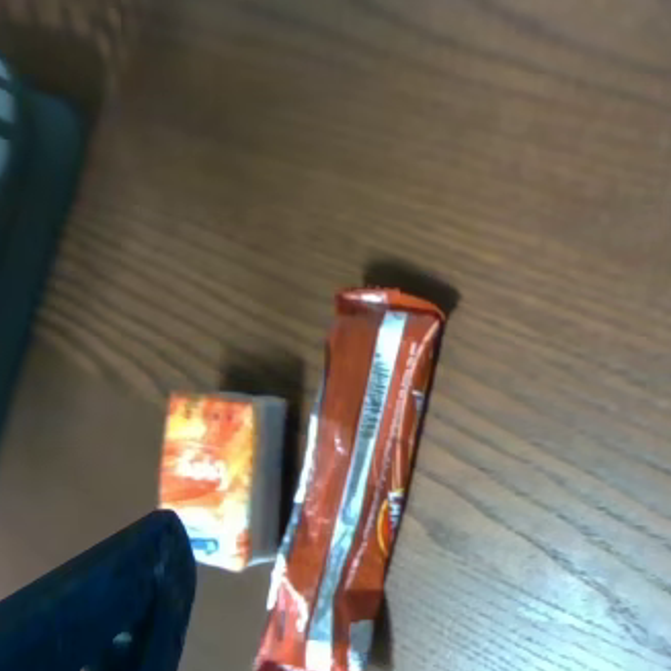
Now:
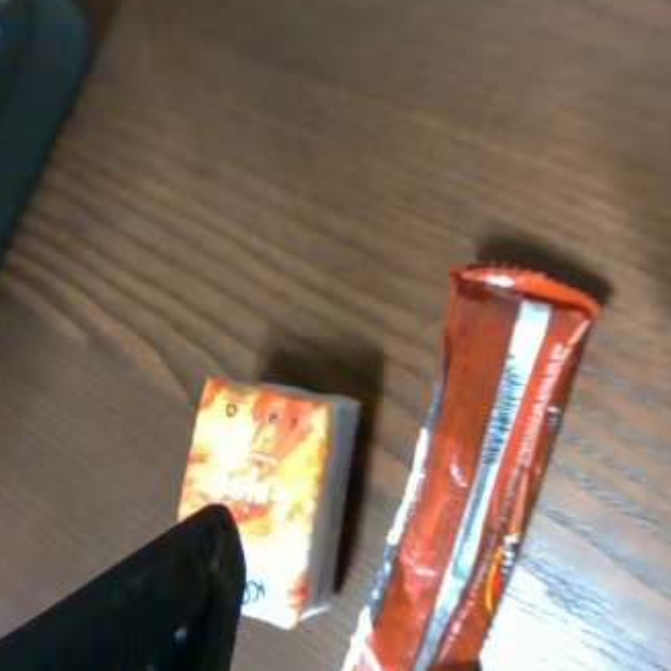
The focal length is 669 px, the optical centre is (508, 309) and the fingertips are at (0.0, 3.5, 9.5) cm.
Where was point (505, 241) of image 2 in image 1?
[381, 264]
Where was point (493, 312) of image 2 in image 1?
[363, 323]
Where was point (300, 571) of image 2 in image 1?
[243, 528]
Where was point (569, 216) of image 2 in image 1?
[425, 240]
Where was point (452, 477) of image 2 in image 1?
[336, 449]
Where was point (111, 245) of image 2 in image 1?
[110, 295]
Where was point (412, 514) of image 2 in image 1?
[311, 479]
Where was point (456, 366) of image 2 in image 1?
[335, 366]
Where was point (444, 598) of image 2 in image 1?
[337, 539]
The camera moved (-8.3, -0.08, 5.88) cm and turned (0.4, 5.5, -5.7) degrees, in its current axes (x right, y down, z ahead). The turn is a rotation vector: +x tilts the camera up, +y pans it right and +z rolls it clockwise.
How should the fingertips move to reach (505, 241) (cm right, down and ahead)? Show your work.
Match in image 1: (381, 264)
Lens distortion: small
With the camera's turn undone = (381, 264) rotated by (-0.4, -5.5, 5.7) degrees = (318, 252)
Disparity in x = 318 − 505 = -187 px
Pixels from centre = 318 − 508 = -190 px
Depth = (focal length × move right − pixels from centre × move ahead) ÷ disparity = (669 × (-8.3) − (-190) × 5.88) ÷ (-187) = (-5552.7 − (-1117.2)) ÷ (-187) = -4435.5 ÷ (-187) = 23.7 cm
Right of the camera = (x − centre x) × depth ÷ focal length = (505 − 508) × 23.7 ÷ 669 = -0.1 cm
Down from the camera = (y − centre y) × depth ÷ focal length = (241 − 309) × 23.7 ÷ 669 = -2.4 cm
Offset = (right, down, depth) − fingertips = (-0.1, -2.4, 23.7) − (0.0, 3.5, 9.5) = (-0.1, -5.9, 14.2) cm
Between the fingers? no
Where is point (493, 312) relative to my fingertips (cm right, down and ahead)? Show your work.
Match in image 1: (363, 323)
Lens distortion: small
With the camera's turn undone = (363, 323) rotated by (-0.4, -5.5, 5.7) degrees = (293, 310)
Disparity in x = 293 − 493 = -200 px
Pixels from centre = 293 − 508 = -215 px
Depth = (focal length × move right − pixels from centre × move ahead) ÷ disparity = (669 × (-8.3) − (-215) × 5.88) ÷ (-200) = (-5552.7 − (-1264.2)) ÷ (-200) = -4288.5 ÷ (-200) = 21.4 cm
Right of the camera = (x − centre x) × depth ÷ focal length = (493 − 508) × 21.4 ÷ 669 = -0.5 cm
Down from the camera = (y − centre y) × depth ÷ focal length = (312 − 309) × 21.4 ÷ 669 = 0.1 cm
Offset = (right, down, depth) − fingertips = (-0.5, 0.1, 21.4) − (0.0, 3.5, 9.5) = (-0.5, -3.4, 11.9) cm
Between the fingers? no
